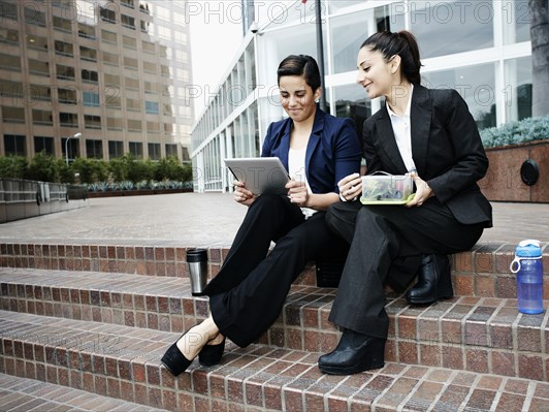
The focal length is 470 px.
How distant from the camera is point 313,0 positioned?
1111cm

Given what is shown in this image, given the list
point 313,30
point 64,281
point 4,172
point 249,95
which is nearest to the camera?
point 64,281

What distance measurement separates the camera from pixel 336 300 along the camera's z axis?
75.0 inches

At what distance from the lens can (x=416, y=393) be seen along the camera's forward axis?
5.56 feet

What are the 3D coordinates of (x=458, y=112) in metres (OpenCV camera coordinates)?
(0.83, -0.42, 2.09)

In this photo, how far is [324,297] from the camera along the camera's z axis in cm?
242

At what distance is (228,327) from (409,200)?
0.95 m

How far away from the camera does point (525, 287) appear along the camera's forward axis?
190 cm

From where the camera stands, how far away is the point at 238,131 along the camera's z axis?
1815 centimetres

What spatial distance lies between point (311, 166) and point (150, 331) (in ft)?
4.57

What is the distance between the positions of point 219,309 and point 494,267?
1.28m

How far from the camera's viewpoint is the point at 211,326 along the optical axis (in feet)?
6.77

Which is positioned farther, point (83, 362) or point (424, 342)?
point (83, 362)

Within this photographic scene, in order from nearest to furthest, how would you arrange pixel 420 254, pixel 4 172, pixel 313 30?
pixel 420 254
pixel 313 30
pixel 4 172

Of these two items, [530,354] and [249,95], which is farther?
[249,95]

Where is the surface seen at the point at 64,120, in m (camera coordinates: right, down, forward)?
(-21.05, -8.60, 47.59)

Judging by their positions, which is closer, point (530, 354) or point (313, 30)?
point (530, 354)

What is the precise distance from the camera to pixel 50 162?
33.4m

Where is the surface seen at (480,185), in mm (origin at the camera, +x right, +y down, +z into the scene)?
(3095, -311, 6977)

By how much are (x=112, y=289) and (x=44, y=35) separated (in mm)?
52061

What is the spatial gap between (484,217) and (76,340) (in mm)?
2331

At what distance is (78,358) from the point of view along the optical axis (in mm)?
2583

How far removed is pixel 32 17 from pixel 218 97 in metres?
36.1
